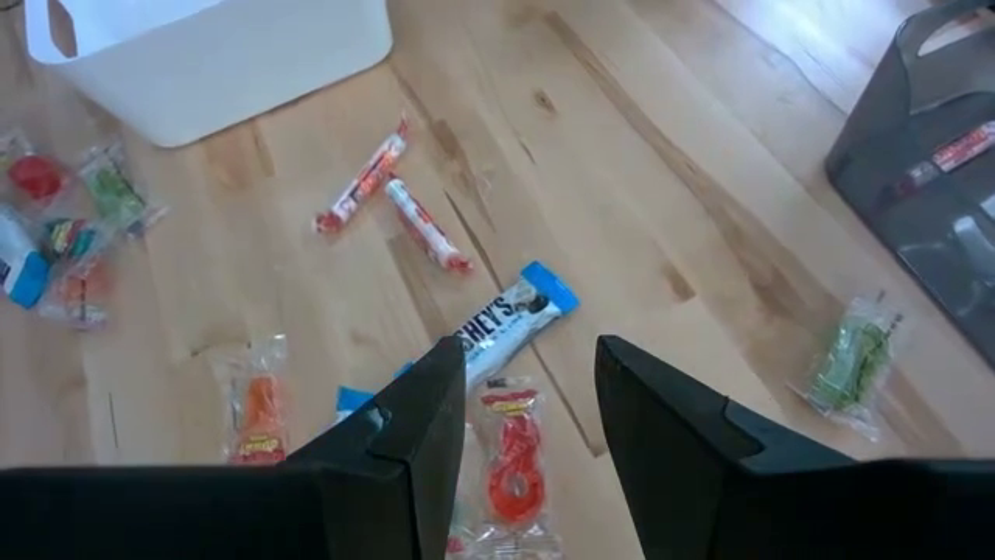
Looking down the gripper's axis, the fingertips are behind the blue-and-white bar @ [506, 325] by 13 cm.
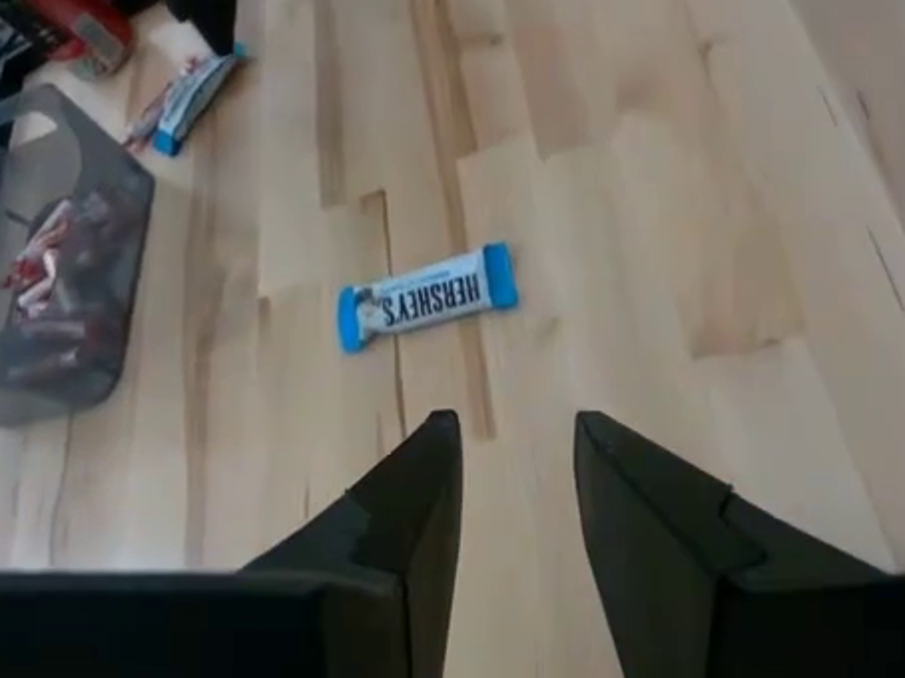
Looking down the gripper's axis, the fingertips are behind the blue-and-white mini bar by 20 cm.
